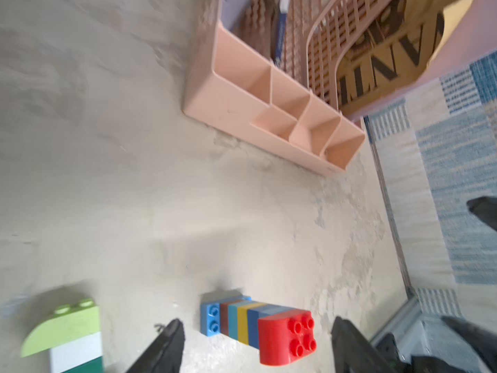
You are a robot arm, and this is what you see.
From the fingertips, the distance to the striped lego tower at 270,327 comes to 10 centimeters.
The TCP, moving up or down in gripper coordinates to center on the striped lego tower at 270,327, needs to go 8 centimeters down.
